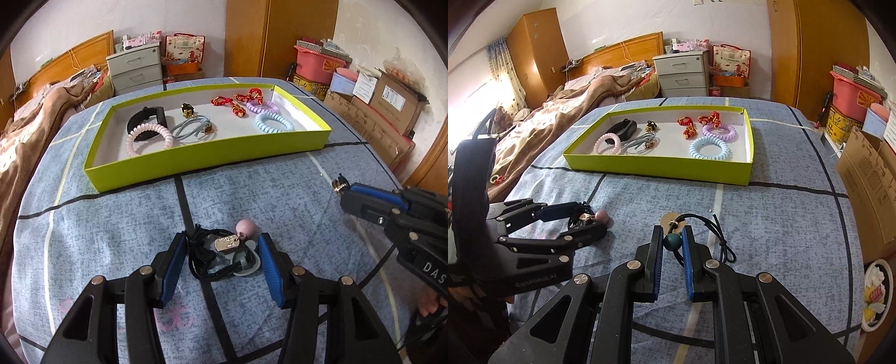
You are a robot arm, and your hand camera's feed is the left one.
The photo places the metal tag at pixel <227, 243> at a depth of 11.1 centimeters.
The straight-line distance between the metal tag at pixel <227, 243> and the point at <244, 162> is 9.1 centimeters.
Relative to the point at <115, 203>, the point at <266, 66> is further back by 69.4 centimeters.
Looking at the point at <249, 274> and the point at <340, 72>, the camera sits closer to the point at <249, 274>.
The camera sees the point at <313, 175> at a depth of 16.9 centimeters.
